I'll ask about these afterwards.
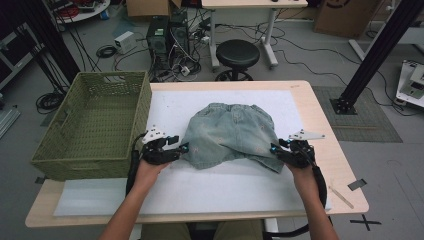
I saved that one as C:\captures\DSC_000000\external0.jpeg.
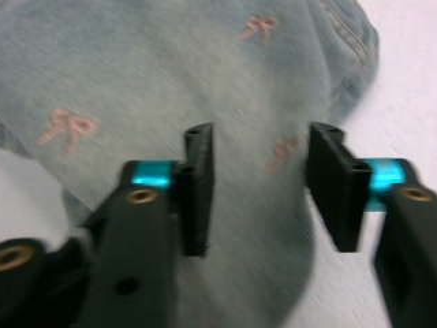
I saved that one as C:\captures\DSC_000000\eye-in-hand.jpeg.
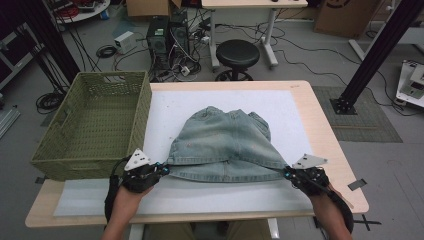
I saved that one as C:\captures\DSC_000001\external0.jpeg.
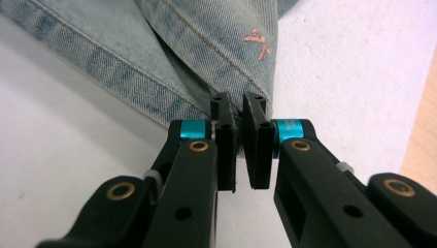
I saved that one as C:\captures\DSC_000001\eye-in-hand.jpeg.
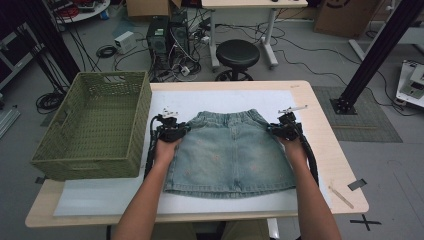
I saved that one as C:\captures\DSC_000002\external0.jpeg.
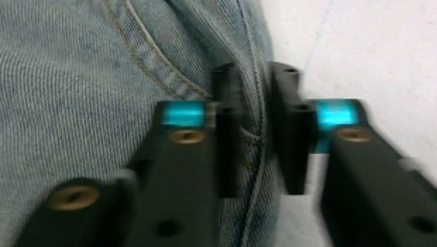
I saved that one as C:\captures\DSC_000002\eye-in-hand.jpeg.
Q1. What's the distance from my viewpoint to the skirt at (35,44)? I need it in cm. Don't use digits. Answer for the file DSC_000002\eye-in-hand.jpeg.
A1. eleven centimetres

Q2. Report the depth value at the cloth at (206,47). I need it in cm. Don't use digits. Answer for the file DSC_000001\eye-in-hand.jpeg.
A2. twelve centimetres

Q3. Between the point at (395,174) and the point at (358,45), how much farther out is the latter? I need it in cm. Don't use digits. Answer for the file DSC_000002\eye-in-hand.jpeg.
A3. seven centimetres

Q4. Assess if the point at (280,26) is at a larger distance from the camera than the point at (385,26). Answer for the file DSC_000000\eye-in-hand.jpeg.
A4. nope

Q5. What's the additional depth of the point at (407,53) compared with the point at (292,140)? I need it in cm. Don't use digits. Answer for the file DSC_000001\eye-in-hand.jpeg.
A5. thirteen centimetres

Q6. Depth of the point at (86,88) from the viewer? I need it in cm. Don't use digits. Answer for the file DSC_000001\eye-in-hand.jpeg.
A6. thirteen centimetres

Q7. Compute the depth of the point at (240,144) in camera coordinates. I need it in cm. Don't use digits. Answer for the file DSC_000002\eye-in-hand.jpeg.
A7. nine centimetres

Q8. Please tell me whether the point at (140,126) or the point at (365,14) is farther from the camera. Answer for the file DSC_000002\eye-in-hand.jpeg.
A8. the point at (365,14)

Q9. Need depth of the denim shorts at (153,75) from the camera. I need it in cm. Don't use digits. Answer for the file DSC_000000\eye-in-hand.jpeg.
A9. fourteen centimetres

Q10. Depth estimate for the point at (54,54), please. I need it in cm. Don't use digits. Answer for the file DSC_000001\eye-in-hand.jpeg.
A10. fourteen centimetres

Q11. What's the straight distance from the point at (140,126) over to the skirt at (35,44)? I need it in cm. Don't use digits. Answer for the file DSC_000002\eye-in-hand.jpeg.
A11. five centimetres

